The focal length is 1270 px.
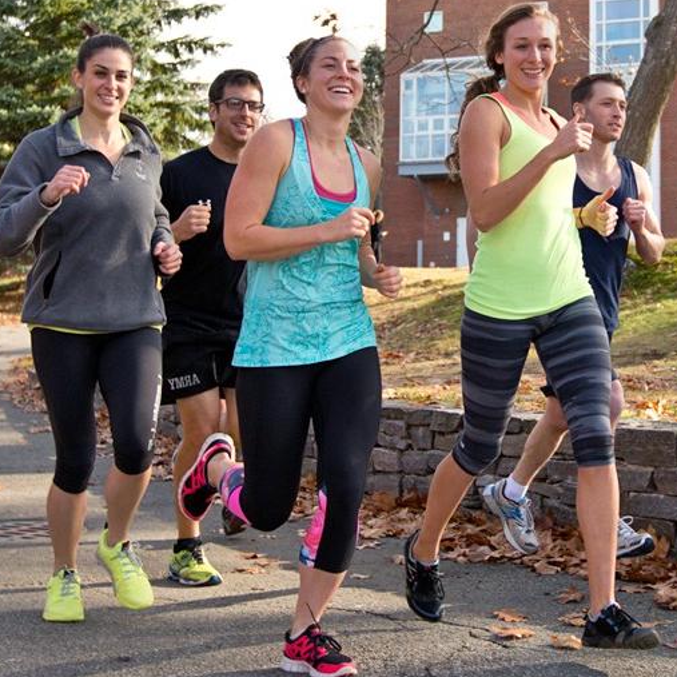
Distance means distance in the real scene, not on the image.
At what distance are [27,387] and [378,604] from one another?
12523 millimetres

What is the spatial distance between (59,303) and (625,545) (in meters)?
2.77

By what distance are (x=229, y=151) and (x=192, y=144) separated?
37.3 meters

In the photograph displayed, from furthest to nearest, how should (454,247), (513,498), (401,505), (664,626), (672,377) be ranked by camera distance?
1. (454,247)
2. (672,377)
3. (401,505)
4. (513,498)
5. (664,626)

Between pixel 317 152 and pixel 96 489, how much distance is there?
17.6 feet

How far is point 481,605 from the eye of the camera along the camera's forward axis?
5.52 m

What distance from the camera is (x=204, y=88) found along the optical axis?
42.4m

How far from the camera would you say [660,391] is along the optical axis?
33.1 ft

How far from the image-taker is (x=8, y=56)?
40503 millimetres

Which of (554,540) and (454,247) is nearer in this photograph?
(554,540)

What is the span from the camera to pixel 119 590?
207 inches

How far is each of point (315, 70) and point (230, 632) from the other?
2.17 meters

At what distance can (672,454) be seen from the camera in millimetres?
6267

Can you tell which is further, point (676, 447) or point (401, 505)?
point (401, 505)

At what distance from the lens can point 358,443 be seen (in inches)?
168

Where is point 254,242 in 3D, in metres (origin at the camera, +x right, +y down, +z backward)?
(-0.29, -0.33, -4.34)

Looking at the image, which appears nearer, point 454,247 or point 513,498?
point 513,498

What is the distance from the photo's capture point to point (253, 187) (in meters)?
4.39

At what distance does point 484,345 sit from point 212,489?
1363mm

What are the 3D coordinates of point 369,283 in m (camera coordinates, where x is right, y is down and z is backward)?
(0.11, -0.20, -4.67)

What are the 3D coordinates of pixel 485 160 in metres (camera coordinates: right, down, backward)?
(0.55, -0.67, -4.75)

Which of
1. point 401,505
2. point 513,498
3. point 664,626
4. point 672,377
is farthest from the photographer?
point 672,377

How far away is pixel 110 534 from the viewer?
5366mm
